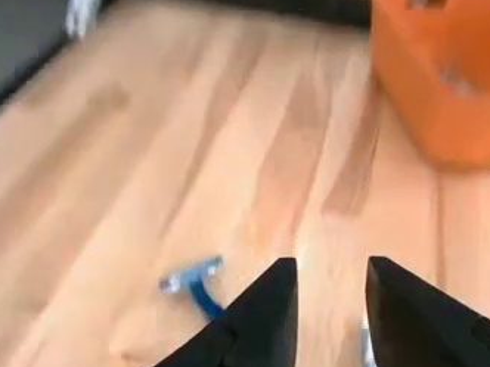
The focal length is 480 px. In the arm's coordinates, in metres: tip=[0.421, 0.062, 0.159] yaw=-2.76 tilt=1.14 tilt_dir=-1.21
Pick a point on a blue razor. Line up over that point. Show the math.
Blue razor: pixel (197, 282)
Going straight down, the gripper lands: below the image
Gap right in the image ≈ -0.066 m
Gap up in the image ≈ 0.114 m
Image right, in the arm's axes = (cos(yaw), sin(yaw)) = (cos(-2.76), sin(-2.76)) = (-0.928, -0.372)
Image up, in the arm's axes = (-sin(yaw), cos(yaw)) = (0.372, -0.928)
Move = gap right × image right + gap up × image up = -0.066 × (-0.928, -0.372) + 0.114 × (0.372, -0.928) = (0.104, -0.081) m
New position = tip + move = (0.421, 0.062) + (0.104, -0.081) = (0.525, -0.019) m
Length of the move = √(0.104² + (-0.081)²) = 0.132 m
Lined up before the move (within 0.02 m)? 0.132 ≥ 0.02, so no
